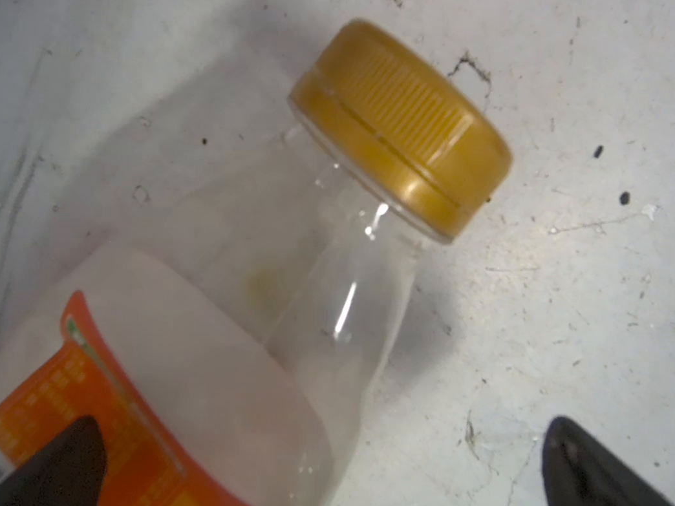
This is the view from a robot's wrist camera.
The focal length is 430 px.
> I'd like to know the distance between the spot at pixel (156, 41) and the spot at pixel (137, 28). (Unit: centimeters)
roughly 0.5 centimeters
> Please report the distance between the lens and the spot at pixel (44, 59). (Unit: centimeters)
roughly 10.0 centimeters
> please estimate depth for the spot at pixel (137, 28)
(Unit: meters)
roughly 0.100 meters
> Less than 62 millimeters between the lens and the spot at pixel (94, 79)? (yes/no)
no
